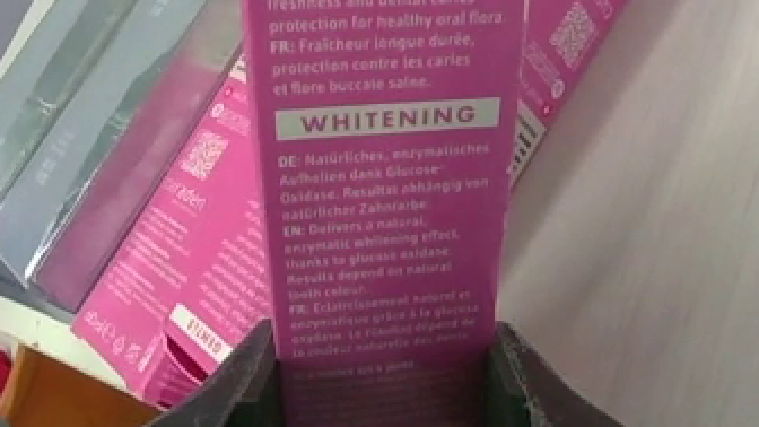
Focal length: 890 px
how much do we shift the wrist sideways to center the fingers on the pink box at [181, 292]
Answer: left: 5 centimeters
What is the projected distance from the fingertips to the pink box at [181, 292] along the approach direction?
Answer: 3 centimeters
